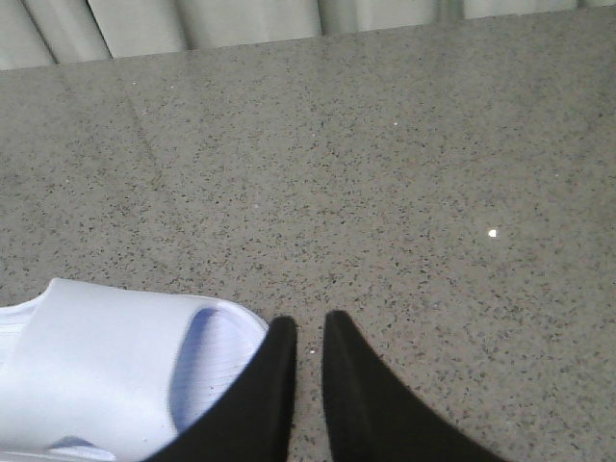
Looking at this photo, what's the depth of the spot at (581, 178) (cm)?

Approximately 33.9 cm.

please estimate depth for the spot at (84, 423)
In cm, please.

Approximately 21.0 cm.

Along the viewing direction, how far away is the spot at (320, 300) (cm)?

Approximately 29.0 cm.

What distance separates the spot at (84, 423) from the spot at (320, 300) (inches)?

Approximately 5.5 in.

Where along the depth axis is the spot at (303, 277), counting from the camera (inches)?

Approximately 12.0 in.

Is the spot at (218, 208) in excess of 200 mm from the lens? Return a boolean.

True

